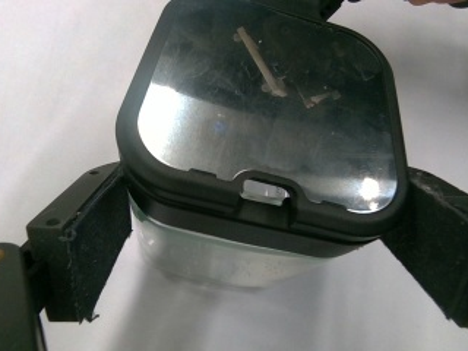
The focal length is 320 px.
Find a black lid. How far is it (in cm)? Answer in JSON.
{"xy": [258, 117], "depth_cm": 7.9}
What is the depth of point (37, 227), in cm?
6.4
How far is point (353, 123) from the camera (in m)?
0.083
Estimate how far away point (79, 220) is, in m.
0.069
